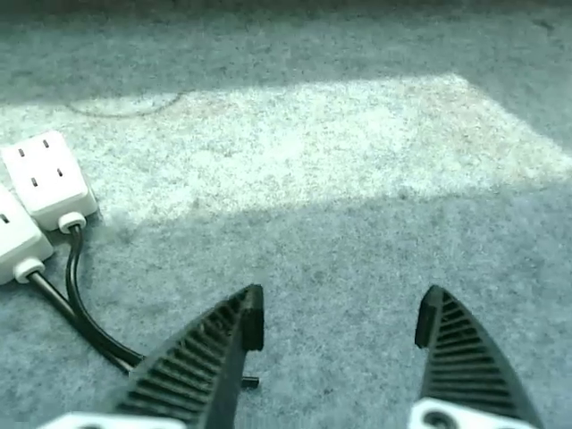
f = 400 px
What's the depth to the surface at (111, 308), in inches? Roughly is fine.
7 inches.
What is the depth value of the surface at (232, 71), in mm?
276 millimeters.
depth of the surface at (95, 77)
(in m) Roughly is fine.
0.26 meters.
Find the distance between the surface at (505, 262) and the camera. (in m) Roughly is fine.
0.22 meters.
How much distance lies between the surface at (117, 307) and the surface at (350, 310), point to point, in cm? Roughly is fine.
11 centimeters.
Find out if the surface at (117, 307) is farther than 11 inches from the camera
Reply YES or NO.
NO.
